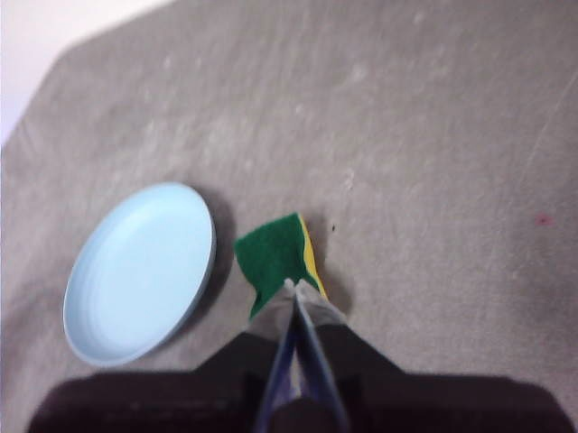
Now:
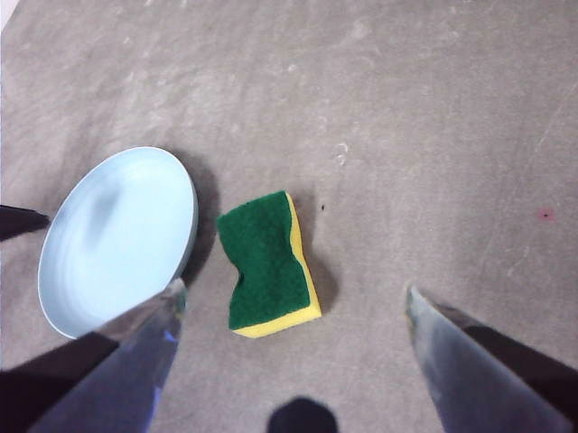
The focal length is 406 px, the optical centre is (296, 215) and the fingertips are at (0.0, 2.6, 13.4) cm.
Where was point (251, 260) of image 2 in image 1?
[267, 278]
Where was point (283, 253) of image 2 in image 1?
[297, 270]
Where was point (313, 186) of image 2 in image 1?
[324, 210]
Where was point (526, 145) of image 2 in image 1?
[519, 160]
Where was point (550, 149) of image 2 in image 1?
[541, 161]
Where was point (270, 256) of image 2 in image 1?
[285, 273]
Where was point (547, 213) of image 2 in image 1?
[544, 218]
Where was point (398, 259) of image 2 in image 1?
[408, 270]
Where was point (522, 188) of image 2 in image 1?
[518, 198]
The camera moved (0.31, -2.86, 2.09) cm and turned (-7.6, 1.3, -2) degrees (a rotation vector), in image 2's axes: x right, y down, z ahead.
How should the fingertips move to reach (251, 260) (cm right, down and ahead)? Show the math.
Same point in image 1: (267, 278)
Lens distortion: small
Without the rotation = (267, 278) rotated by (7.6, -1.3, 2) degrees = (257, 223)
Parallax in y = 223 - 260 = -37 px
Pixels from centre = 223 - 215 = 8 px
Depth = (focal length × move down - pixels from centre × move ahead) / parallax = (406 × (-2.86) - 8 × 2.09) / (-37) = (-1161.16 - 16.72) / (-37) = -1177.88 / (-37) = 31.8 cm
Right of the camera = (x - centre x) × depth / focal length = (251 - 296) × 31.8 / 406 = -3.5 cm
Down from the camera = (y - centre y) × depth / focal length = (260 - 215) × 31.8 / 406 = 3.5 cm
Offset = (right, down, depth) - fingertips = (-3.5, 3.5, 31.8) - (0.0, 2.6, 13.4) = (-3.5, 0.9, 18.4) cm
If I closed now, would that point be between the fingertips? no
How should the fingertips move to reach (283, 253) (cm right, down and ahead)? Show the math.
Same point in image 1: (297, 270)
Lens distortion: small
Without the rotation = (297, 270) rotated by (7.6, -1.3, 2) degrees = (287, 216)
Parallax in y = 216 - 253 = -37 px
Pixels from centre = 216 - 215 = 1 px
Depth = (focal length × move down - pixels from centre × move ahead) / parallax = (406 × (-2.86) - 1 × 2.09) / (-37) = (-1161.16 - 2.09) / (-37) = -1163.25 / (-37) = 31.4 cm
Right of the camera = (x - centre x) × depth / focal length = (283 - 296) × 31.4 / 406 = -1.0 cm
Down from the camera = (y - centre y) × depth / focal length = (253 - 215) × 31.4 / 406 = 2.9 cm
Offset = (right, down, depth) - fingertips = (-1.0, 2.9, 31.4) - (0.0, 2.6, 13.4) = (-1.0, 0.3, 18.0) cm
If I closed now, would that point be between the fingertips? no
